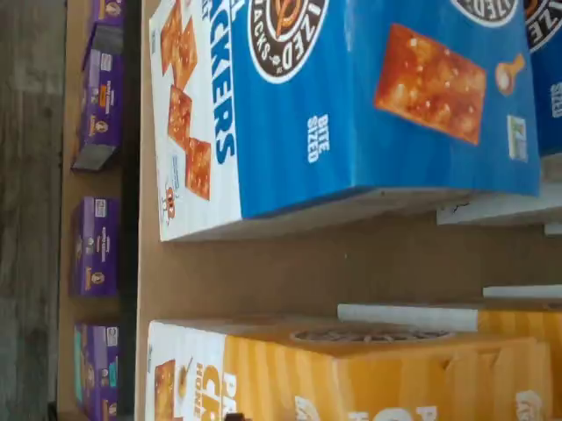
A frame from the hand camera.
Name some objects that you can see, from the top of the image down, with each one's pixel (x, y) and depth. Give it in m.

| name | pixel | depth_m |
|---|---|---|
| purple box | [104, 27] | 0.791 |
| blue cracker box | [310, 112] | 0.160 |
| purple box | [99, 129] | 0.757 |
| purple box | [95, 221] | 0.738 |
| yellow cracker box | [540, 319] | 0.225 |
| purple box | [96, 346] | 0.722 |
| yellow cracker box | [267, 369] | 0.161 |

